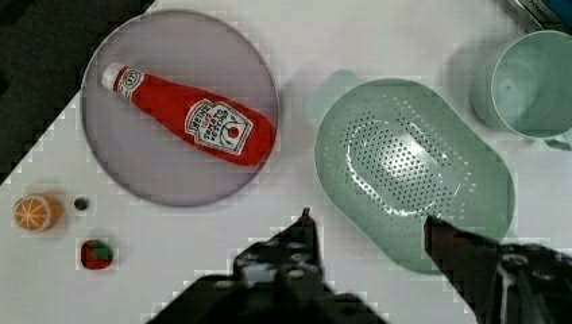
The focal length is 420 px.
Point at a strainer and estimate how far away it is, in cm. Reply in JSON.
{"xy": [412, 169], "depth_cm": 51.2}
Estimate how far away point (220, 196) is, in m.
0.54
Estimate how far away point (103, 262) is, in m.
0.53
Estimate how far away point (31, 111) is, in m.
1.34
